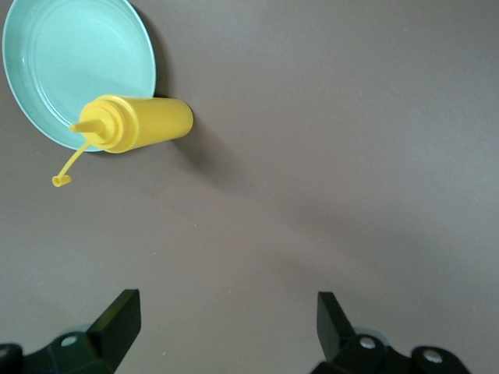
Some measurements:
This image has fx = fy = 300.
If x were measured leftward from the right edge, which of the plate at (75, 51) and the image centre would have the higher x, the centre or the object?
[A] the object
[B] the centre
A
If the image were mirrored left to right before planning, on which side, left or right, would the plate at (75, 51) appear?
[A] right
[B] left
A
